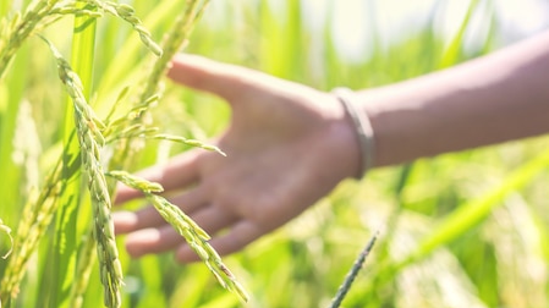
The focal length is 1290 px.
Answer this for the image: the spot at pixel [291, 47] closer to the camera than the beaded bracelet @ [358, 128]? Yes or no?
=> No
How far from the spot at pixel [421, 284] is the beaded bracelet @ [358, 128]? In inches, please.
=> Roughly 6.7 in.
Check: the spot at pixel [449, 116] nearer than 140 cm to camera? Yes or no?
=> Yes
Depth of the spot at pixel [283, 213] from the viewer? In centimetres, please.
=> The camera is 85.0 cm from the spot at pixel [283, 213].
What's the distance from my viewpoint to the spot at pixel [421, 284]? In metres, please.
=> About 0.969 m from the camera.
